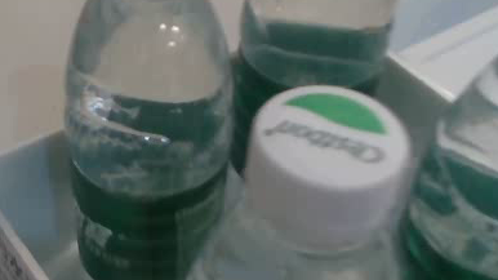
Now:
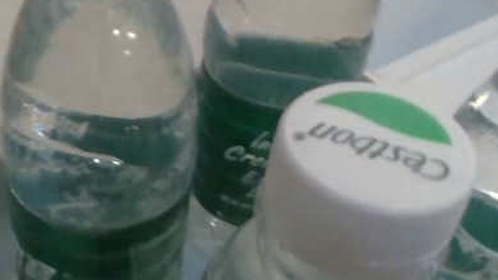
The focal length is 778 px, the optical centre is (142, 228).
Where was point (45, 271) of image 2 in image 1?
[103, 232]
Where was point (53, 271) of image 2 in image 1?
[110, 233]
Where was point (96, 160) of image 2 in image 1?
[146, 138]
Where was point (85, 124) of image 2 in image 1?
[137, 108]
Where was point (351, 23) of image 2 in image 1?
[371, 11]
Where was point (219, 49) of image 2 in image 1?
[253, 36]
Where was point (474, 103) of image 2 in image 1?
[478, 87]
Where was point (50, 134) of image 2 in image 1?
[107, 116]
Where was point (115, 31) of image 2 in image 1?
[161, 28]
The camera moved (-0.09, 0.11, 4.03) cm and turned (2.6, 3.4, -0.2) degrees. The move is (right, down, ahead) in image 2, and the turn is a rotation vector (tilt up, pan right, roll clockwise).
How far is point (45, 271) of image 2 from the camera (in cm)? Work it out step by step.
Same point in image 1: (103, 232)
Lens distortion: small
Corrected for the turn = (103, 232) rotated by (-2.6, -3.4, 0.2) degrees = (56, 267)
Parallax in x = 56 - 45 = 11 px
Pixels from centre = 56 - 142 = -86 px
Depth = (focal length * move right - pixels from centre * move ahead) / parallax = (778 * (-0.09) - (-86) * 4.03) / 11 = (-70.02 - (-346.58)) / 11 = 276.56 / 11 = 25.1 cm
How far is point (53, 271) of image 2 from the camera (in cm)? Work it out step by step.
Same point in image 1: (110, 233)
Lens distortion: small
Corrected for the turn = (110, 233) rotated by (-2.6, -3.4, 0.2) degrees = (63, 268)
Parallax in x = 63 - 53 = 10 px
Pixels from centre = 63 - 142 = -79 px
Depth = (focal length * move right - pixels from centre * move ahead) / parallax = (778 * (-0.09) - (-79) * 4.03) / 10 = (-70.02 - (-318.37)) / 10 = 248.35 / 10 = 24.8 cm
